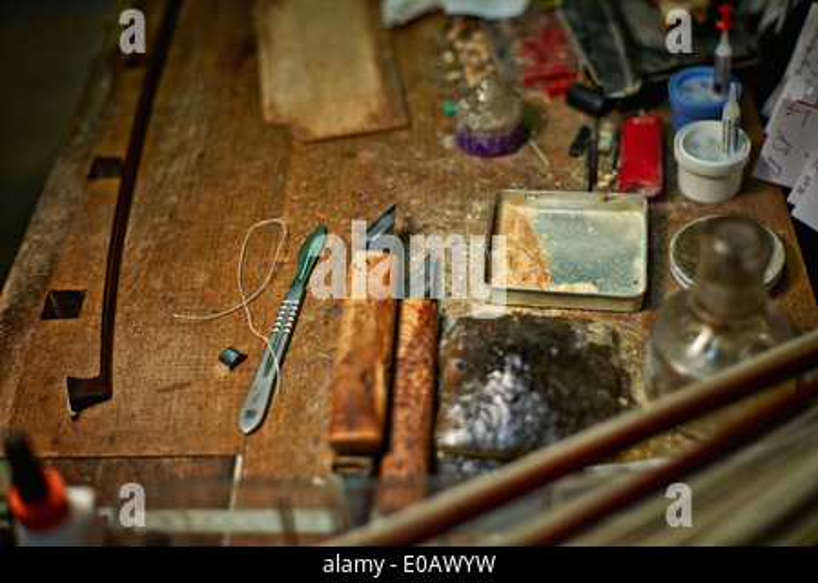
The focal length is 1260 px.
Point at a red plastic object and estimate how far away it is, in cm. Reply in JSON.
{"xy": [642, 155], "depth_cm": 85.2}
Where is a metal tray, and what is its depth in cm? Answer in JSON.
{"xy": [569, 250], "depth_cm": 80.3}
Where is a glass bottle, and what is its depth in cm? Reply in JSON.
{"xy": [716, 319], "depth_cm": 68.1}
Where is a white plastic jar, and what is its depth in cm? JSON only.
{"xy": [709, 163], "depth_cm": 81.2}
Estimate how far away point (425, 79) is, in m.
0.962
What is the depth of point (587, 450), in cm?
61.3
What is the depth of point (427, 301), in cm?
77.2
